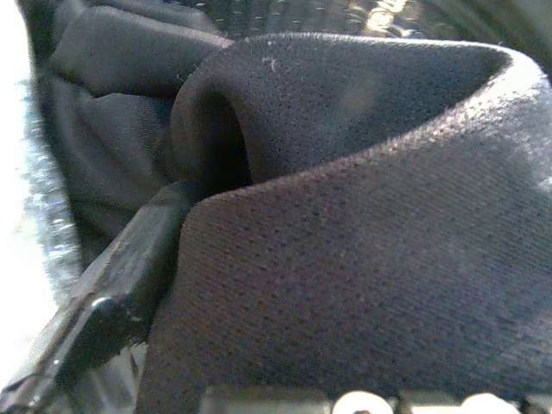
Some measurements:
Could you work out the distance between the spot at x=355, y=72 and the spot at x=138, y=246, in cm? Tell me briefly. The spot at x=355, y=72 and the spot at x=138, y=246 are 5 cm apart.
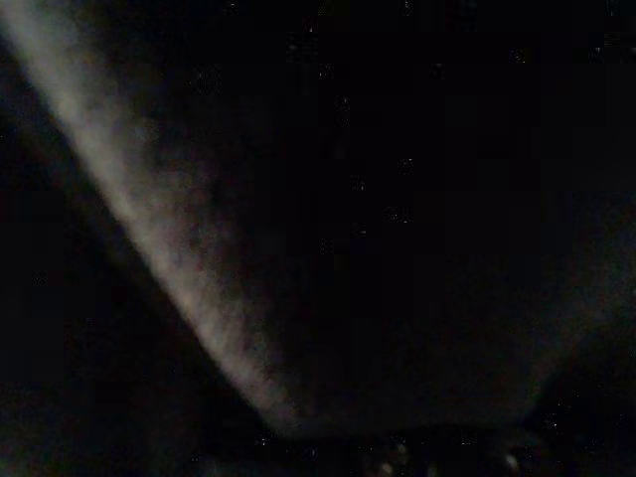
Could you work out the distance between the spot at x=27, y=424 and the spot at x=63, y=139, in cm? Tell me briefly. The spot at x=27, y=424 and the spot at x=63, y=139 are 4 cm apart.
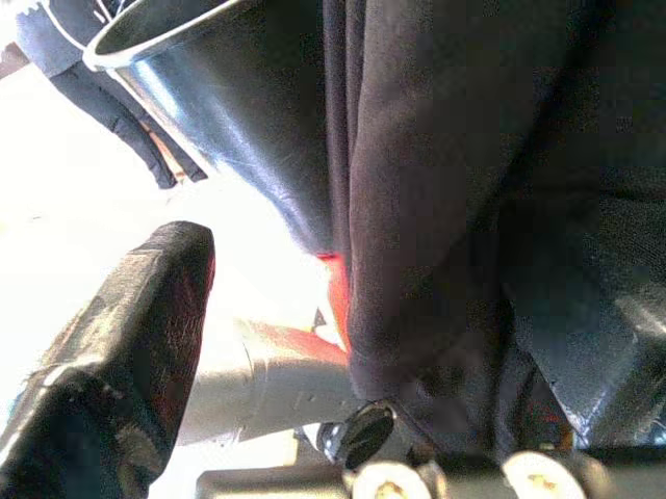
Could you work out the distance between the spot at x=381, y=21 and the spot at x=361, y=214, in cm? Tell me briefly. The spot at x=381, y=21 and the spot at x=361, y=214 are 3 cm apart.
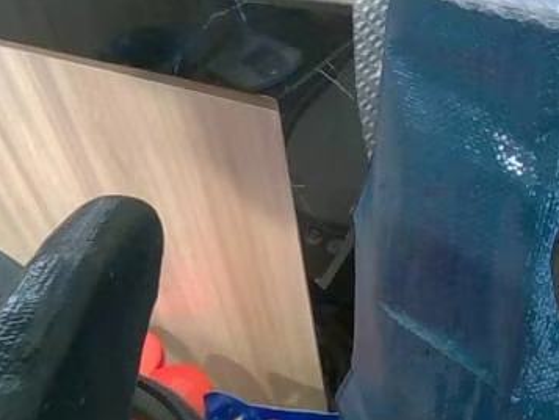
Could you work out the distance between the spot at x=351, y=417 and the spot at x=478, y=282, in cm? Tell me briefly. The spot at x=351, y=417 and the spot at x=478, y=282 are 30 cm apart.
